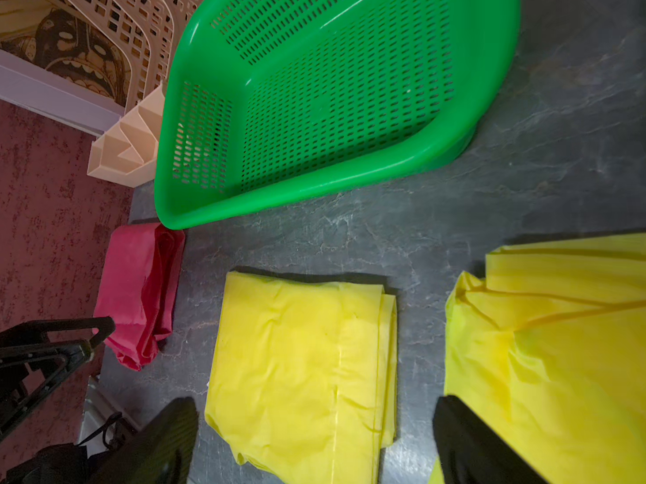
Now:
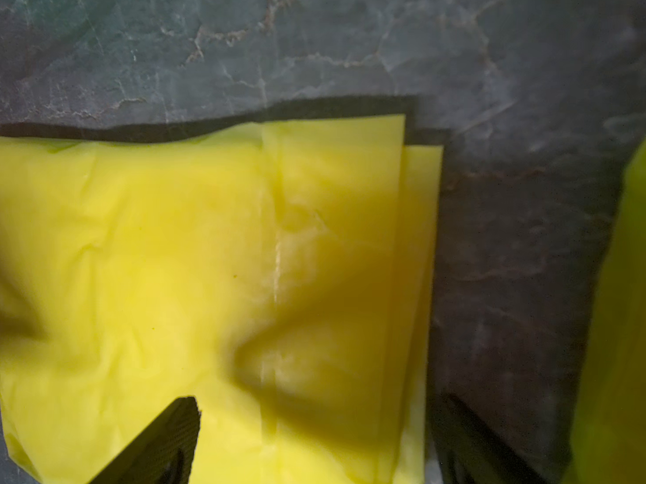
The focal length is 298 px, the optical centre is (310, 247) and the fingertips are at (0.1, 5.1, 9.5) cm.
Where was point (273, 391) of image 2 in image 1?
[337, 385]
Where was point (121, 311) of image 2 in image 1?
[280, 348]
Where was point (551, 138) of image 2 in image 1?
[431, 295]
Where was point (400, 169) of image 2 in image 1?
[380, 303]
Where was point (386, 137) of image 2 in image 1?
[377, 291]
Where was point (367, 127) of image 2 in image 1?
[371, 287]
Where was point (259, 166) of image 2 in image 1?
[337, 296]
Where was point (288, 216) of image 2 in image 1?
[345, 314]
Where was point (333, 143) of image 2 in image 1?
[361, 291]
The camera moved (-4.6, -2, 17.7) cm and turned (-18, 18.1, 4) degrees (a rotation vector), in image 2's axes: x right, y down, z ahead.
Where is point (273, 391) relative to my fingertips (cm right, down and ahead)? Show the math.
Match in image 1: (337, 385)
Lens distortion: small, but non-square pixels can throw off triangulation
Depth by eye ≈ 10.9 cm
Right of the camera ≈ -1.3 cm
Down from the camera ≈ 4.9 cm
Offset = (right, down, depth) − fingertips = (-1.3, 4.9, 10.9) − (0.1, 5.1, 9.5) = (-1.4, -0.2, 1.4) cm
Is that point where the fingertips would close? maybe
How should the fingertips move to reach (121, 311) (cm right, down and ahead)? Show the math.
Match in image 1: (280, 348)
Lens distortion: small
With the camera's turn undone = (280, 348) rotated by (18, -18.1, -4) degrees = (187, 259)
Shift in x = 187 − 121 = 66 px
Pixels from centre = 187 − 310 = -123 px
Depth = (focal length × move right − pixels from centre × move ahead) ÷ shift = (298 × (-4.6) − (-123) × 17.7) ÷ 66 = (-1370.8 − (-2177.1)) ÷ 66 = 806.3 ÷ 66 = 12.2 cm
Right of the camera = (x − centre x) × depth ÷ focal length = (121 − 310) × 12.2 ÷ 298 = -7.7 cm
Down from the camera = (y − centre y) × depth ÷ focal length = (311 − 247) × 12.2 ÷ 298 = 2.6 cm
Offset = (right, down, depth) − fingertips = (-7.7, 2.6, 12.2) − (0.1, 5.1, 9.5) = (-7.8, -2.5, 2.7) cm
Is that point where the fingertips would close? no
